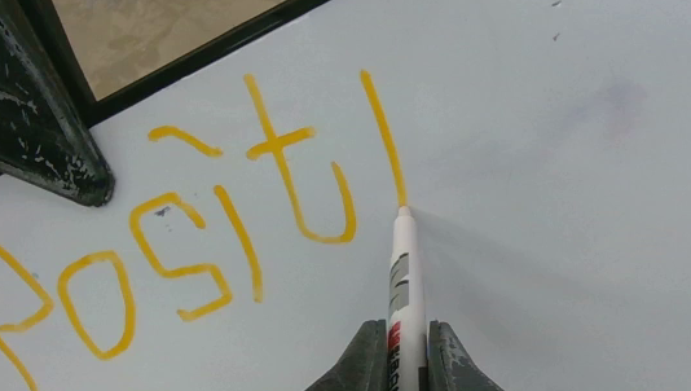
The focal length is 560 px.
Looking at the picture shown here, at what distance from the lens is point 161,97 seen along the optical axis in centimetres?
18.8

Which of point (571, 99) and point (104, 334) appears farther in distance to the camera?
point (104, 334)

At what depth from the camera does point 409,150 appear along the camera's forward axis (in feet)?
0.626

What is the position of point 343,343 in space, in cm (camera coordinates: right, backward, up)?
(0.0, -21.2, -5.6)

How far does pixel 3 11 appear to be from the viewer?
0.537ft

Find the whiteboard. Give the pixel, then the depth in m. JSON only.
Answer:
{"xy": [663, 181], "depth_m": 0.190}

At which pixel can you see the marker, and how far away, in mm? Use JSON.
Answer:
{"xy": [404, 298], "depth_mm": 148}

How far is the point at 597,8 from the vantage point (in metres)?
0.177

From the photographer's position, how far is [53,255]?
0.202 meters

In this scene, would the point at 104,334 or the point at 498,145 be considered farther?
the point at 104,334

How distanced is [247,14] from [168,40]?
0.209 ft

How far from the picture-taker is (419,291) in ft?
0.509

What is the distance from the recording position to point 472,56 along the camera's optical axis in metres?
0.182

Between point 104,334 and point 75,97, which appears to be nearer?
point 75,97

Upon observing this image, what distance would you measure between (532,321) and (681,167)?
3.07 inches

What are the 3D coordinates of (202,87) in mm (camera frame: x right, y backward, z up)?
(-44, -187, 34)

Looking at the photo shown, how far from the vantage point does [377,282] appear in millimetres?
204

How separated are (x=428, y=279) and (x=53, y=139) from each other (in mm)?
129
